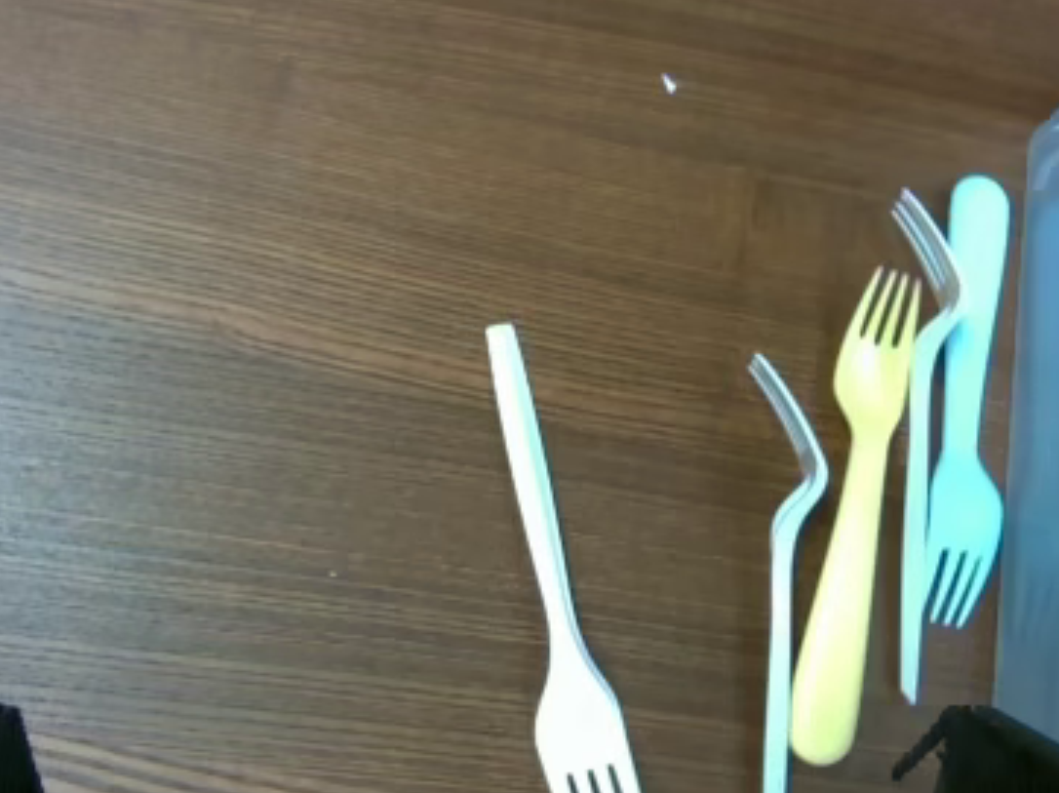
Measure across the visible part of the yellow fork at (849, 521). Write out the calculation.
Actual size ≈ 16.7 cm
Edges: (813, 765), (888, 270)
Apparent size = √((888 - 813)² + (765 - 270)²) = 501 px
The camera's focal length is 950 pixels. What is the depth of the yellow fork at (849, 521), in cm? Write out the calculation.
Depth = focal length · actual size / apparent size = 950 · 16.7 / 501 = 31.7 cm
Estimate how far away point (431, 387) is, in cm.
30.0
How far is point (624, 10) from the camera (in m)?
0.340
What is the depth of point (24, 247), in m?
0.292
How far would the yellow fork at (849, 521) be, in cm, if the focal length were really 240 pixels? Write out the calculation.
Depth = focal length · actual size / apparent size = 240 · 16.7 / 501 = 8.0 cm
